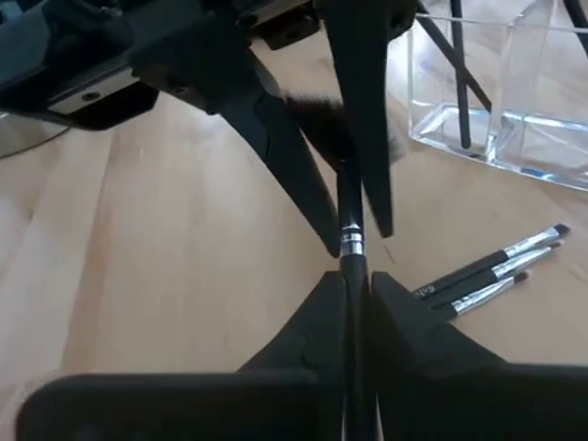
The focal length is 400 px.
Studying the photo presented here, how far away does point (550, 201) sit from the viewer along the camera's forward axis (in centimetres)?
19.6

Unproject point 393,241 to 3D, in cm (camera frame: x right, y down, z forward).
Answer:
(5.0, 1.1, 19.7)

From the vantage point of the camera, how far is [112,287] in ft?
0.70

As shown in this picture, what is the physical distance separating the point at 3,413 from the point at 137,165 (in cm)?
18.3

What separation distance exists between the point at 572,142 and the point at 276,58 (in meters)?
0.30

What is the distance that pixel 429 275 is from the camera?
0.584 ft

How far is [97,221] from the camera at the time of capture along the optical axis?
0.858 ft

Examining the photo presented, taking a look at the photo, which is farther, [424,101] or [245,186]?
[424,101]

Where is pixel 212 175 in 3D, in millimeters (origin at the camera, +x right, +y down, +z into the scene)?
(-55, -31, 276)

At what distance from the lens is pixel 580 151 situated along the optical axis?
22.1 centimetres

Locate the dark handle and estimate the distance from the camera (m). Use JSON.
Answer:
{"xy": [352, 262], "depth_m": 0.106}

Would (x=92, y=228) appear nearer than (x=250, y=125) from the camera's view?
No

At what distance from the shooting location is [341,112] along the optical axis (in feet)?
0.42

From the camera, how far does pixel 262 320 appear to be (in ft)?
0.58

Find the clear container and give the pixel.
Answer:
[539, 112]

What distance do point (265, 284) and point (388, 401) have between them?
0.402ft

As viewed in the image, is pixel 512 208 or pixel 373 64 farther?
pixel 512 208

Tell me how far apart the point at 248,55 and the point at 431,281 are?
12.2 centimetres

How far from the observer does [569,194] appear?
197 mm
